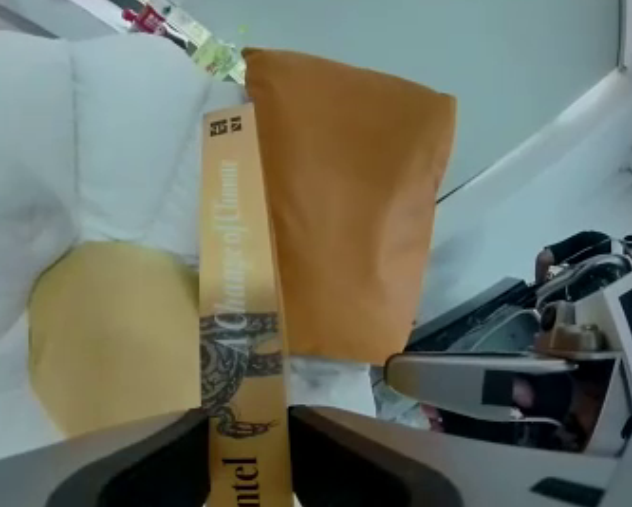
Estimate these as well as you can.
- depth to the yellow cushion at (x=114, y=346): 25 centimeters
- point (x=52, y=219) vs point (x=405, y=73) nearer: point (x=52, y=219)
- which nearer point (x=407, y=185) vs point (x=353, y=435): point (x=353, y=435)
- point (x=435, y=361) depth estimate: 16 centimeters
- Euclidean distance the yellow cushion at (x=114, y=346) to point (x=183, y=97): 39 centimeters
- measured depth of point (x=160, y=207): 44 centimeters
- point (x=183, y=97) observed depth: 40 centimeters
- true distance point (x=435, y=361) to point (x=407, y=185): 34 centimeters
